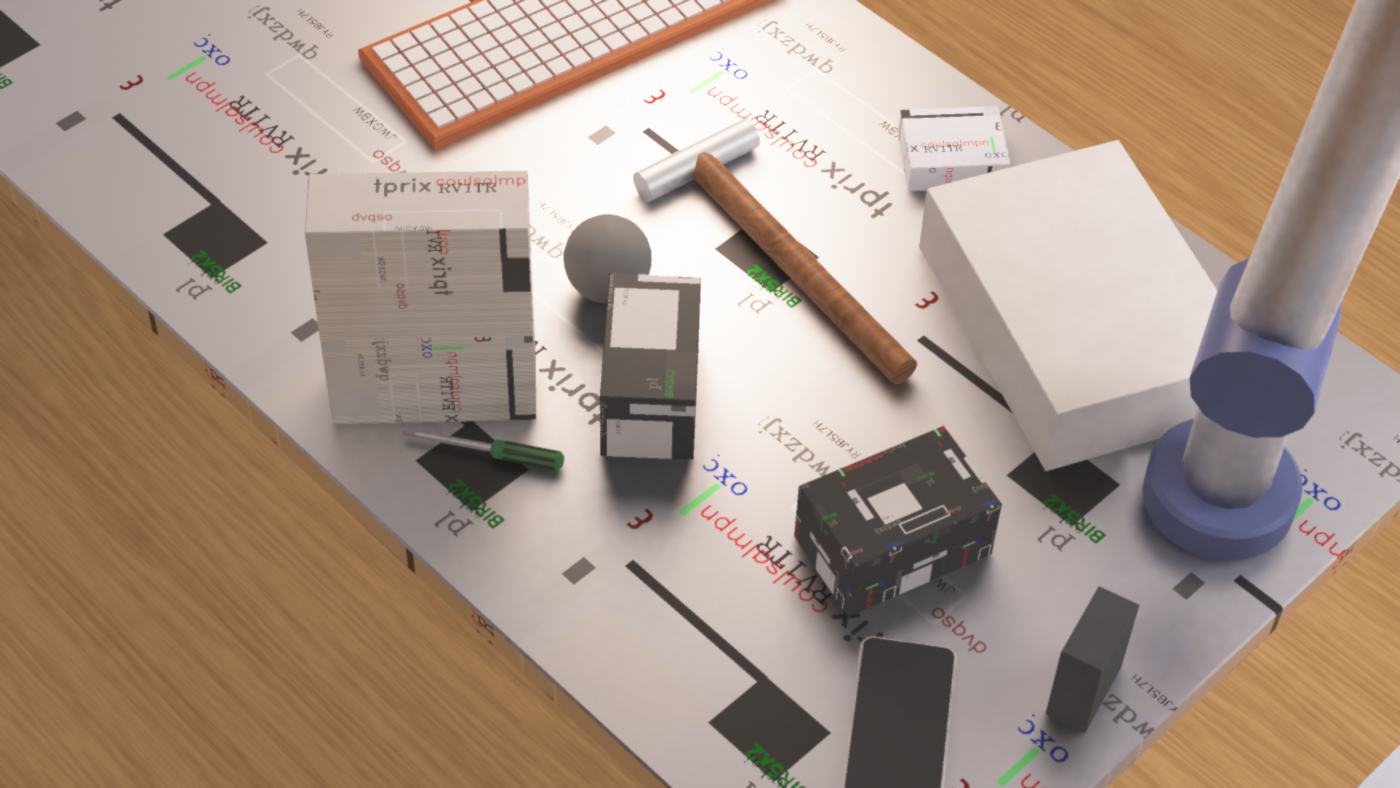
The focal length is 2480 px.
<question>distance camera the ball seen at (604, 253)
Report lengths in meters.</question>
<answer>approx. 1.90 metres</answer>
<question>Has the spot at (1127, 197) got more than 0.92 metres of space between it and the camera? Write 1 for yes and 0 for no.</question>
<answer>1</answer>
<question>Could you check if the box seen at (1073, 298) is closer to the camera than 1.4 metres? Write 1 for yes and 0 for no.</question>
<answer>0</answer>
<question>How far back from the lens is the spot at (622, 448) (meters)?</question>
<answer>approx. 1.85 metres</answer>
